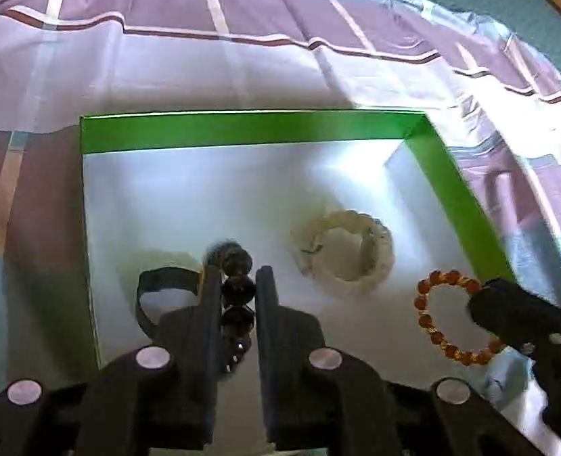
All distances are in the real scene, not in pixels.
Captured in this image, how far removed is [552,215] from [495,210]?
0.123 meters

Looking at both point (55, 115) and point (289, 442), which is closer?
point (289, 442)

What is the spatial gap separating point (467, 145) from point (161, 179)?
0.354 meters

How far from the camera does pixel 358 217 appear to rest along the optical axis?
0.317 metres

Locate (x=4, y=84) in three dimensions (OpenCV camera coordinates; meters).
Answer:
(-0.240, -0.120, 0.289)

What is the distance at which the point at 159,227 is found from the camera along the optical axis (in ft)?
0.921

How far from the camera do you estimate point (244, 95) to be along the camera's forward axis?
14.88 inches

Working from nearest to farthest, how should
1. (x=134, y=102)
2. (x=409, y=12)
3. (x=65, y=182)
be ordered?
(x=65, y=182)
(x=134, y=102)
(x=409, y=12)

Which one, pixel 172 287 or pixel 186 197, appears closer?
pixel 172 287

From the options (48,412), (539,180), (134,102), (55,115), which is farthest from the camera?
(539,180)

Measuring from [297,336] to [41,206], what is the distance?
0.240m

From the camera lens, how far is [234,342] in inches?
4.94

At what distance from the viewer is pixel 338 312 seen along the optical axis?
0.967ft

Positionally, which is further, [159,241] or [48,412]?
[159,241]

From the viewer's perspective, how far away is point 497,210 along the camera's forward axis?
404 mm

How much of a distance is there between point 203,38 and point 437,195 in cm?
28.5

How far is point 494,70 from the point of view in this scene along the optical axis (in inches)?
23.51

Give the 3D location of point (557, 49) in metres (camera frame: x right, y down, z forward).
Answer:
(0.771, -0.446, 0.870)

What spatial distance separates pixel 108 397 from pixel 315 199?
0.922ft

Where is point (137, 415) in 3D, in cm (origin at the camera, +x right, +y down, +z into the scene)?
(-2.5, 3.4, 6.6)

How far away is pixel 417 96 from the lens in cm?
47.0

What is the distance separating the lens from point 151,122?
0.797 feet

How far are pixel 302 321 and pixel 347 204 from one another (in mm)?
256
